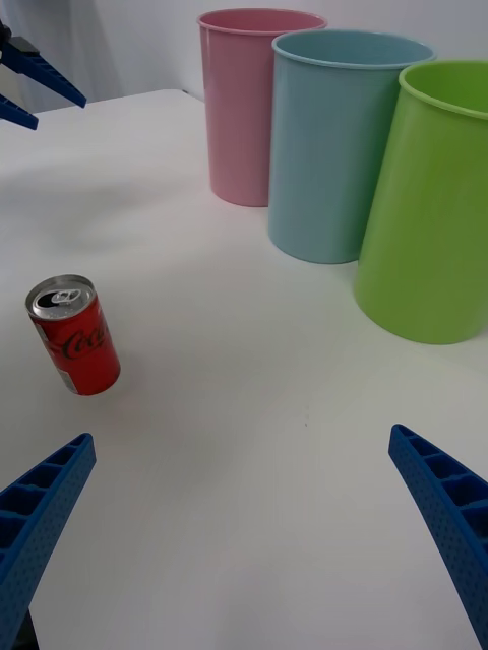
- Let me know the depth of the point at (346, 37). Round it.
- The point at (346, 37) sits 18 in from the camera.
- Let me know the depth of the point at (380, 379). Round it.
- The point at (380, 379) sits 15 in from the camera.
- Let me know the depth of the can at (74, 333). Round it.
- The can at (74, 333) sits 12 in from the camera.
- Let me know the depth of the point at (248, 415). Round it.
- The point at (248, 415) sits 14 in from the camera.
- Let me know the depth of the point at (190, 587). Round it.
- The point at (190, 587) sits 10 in from the camera.
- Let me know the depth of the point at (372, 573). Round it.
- The point at (372, 573) sits 10 in from the camera.
